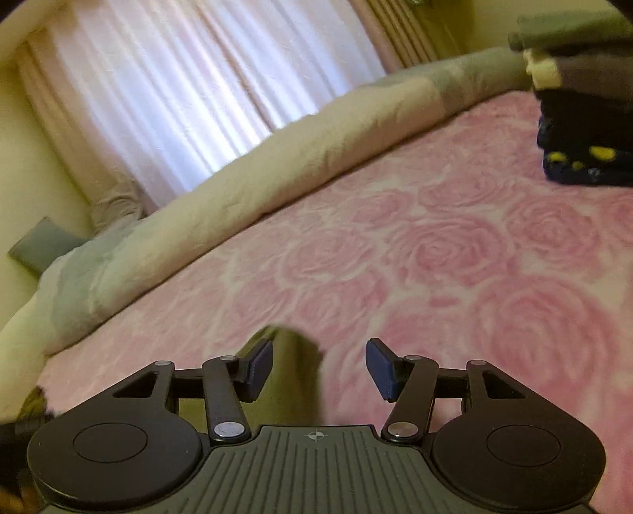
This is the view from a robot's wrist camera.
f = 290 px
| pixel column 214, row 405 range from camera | 6.6 centimetres |
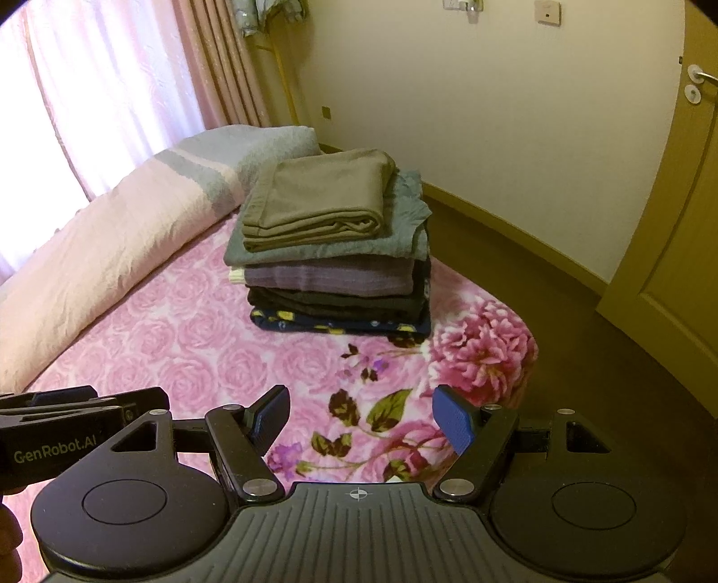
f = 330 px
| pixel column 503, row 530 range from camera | 4.3 centimetres |
